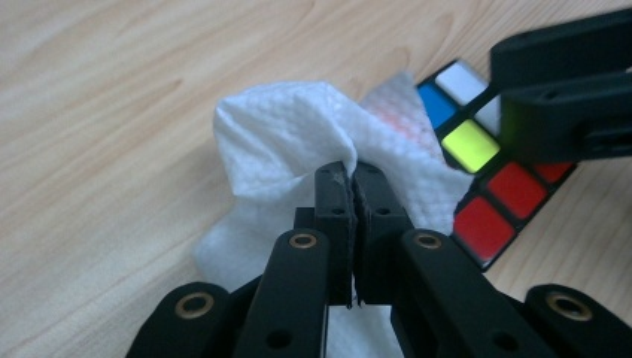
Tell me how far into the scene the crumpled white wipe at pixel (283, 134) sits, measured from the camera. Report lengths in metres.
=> Approximately 0.089 m
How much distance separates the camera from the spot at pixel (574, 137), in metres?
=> Approximately 0.087 m
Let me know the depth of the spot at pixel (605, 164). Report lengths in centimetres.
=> Approximately 17.9 cm
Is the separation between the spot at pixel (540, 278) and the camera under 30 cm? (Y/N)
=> Y
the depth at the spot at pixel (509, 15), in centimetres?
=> Approximately 22.1 cm
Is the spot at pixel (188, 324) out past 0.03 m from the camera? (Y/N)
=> Y
